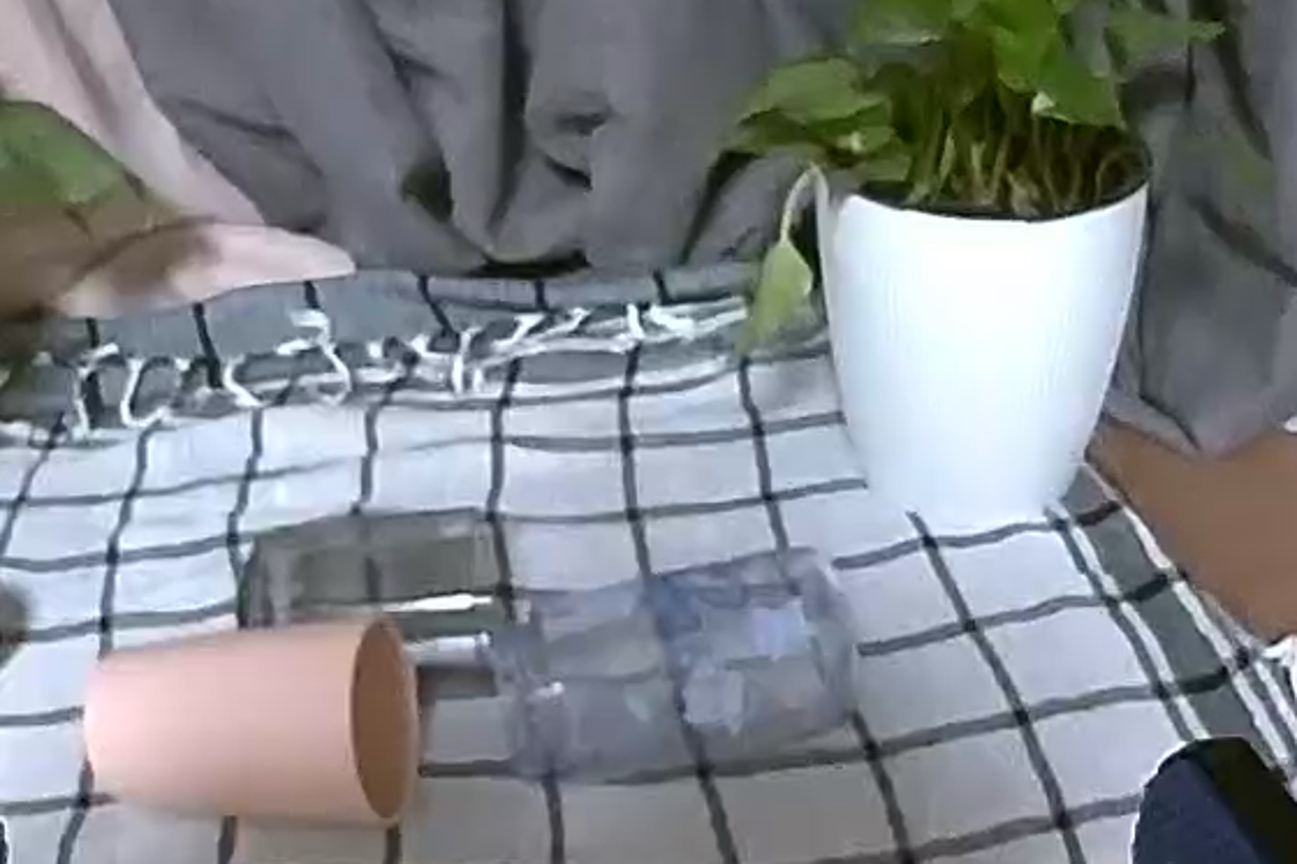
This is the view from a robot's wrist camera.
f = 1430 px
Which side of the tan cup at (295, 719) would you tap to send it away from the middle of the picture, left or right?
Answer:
Right
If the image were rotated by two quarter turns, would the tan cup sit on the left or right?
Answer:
Right
